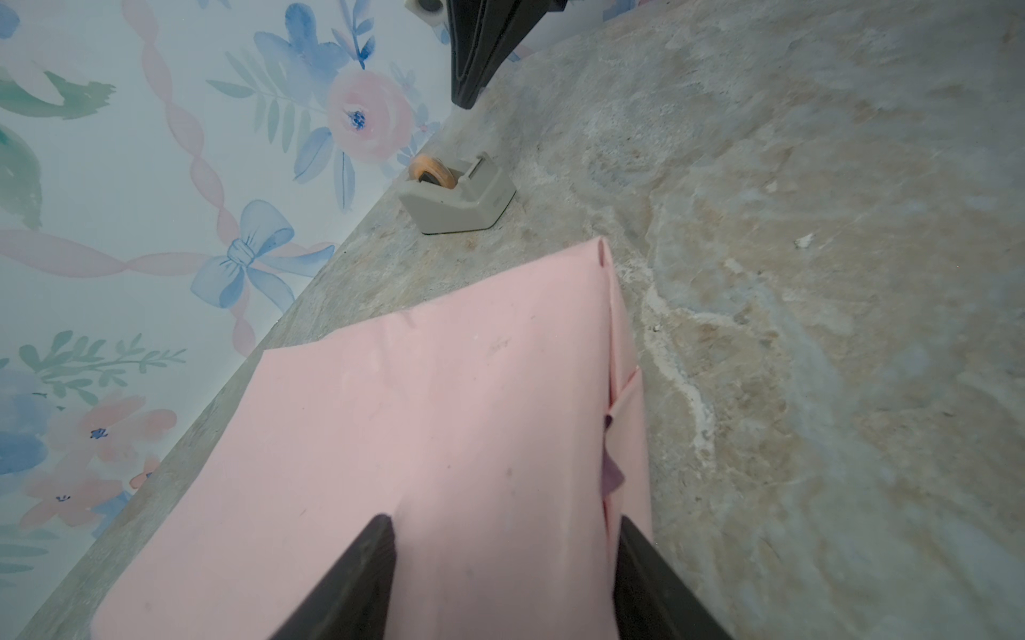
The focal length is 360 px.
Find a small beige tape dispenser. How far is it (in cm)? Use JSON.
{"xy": [454, 194], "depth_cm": 33.0}
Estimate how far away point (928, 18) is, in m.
0.207
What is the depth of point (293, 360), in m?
0.189
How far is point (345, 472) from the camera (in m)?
0.124
